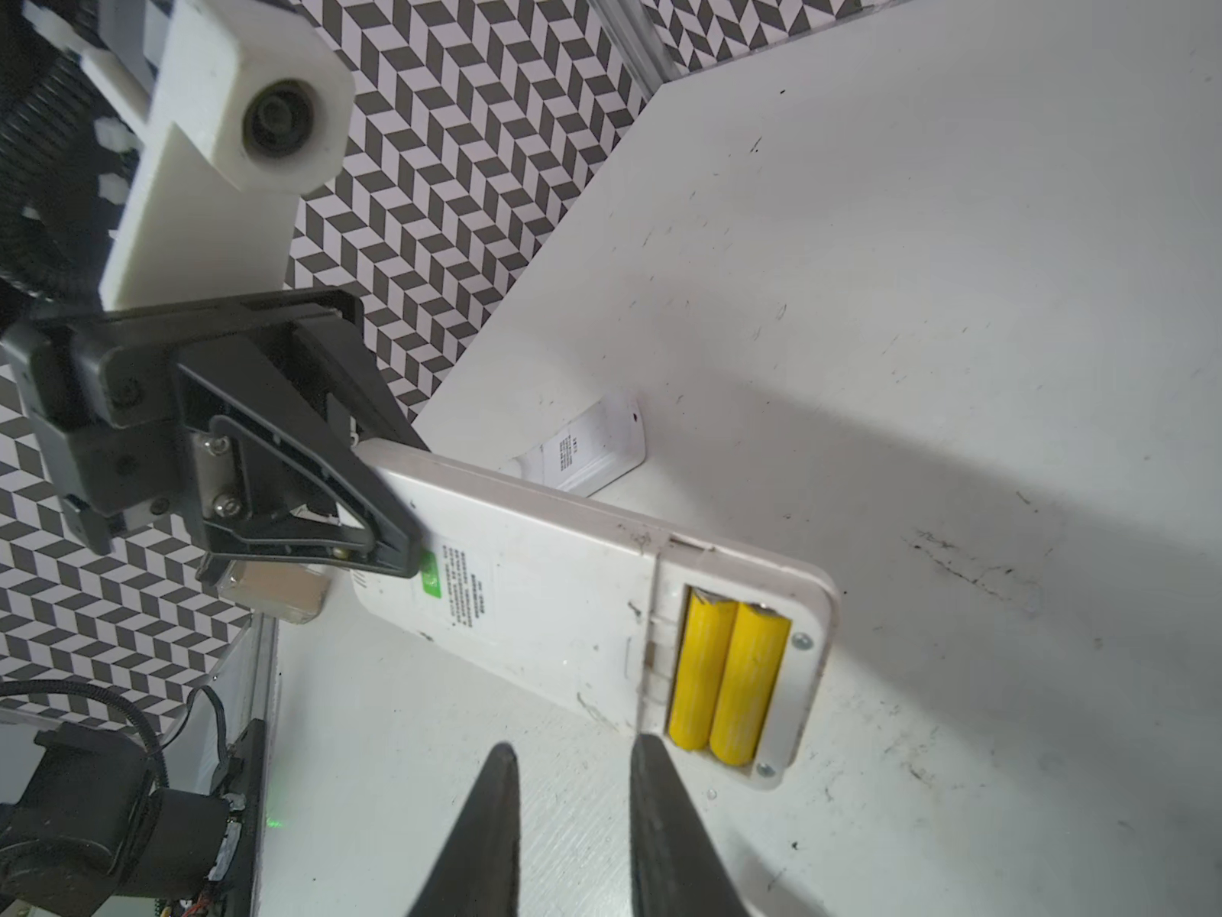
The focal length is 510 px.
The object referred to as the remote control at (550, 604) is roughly 10.0cm long.
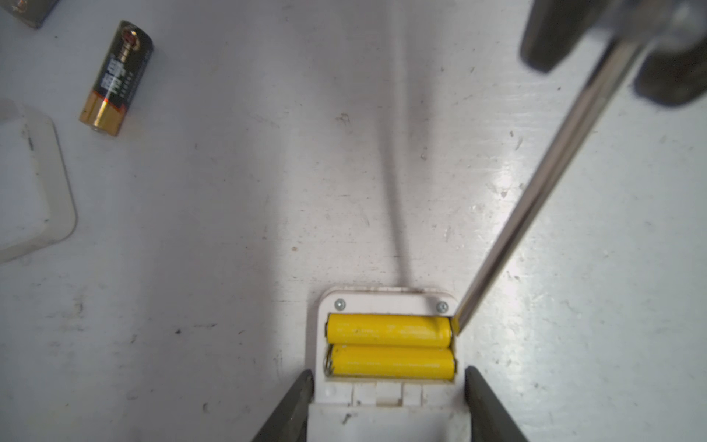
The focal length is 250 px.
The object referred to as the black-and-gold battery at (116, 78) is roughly 4.3cm long.
